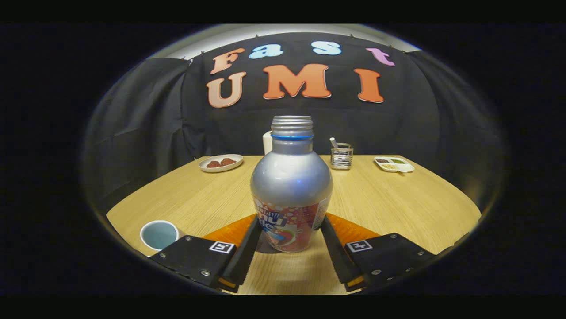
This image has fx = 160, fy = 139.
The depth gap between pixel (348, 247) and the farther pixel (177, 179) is 31 centimeters.
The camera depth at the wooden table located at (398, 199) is 26 centimeters.
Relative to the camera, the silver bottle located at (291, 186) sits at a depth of 9 centimeters.
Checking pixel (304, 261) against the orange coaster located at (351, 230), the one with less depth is the orange coaster located at (351, 230).
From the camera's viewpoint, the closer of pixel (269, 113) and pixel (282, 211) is pixel (282, 211).
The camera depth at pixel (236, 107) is 64 centimeters.
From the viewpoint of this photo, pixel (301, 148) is 10 centimeters away.
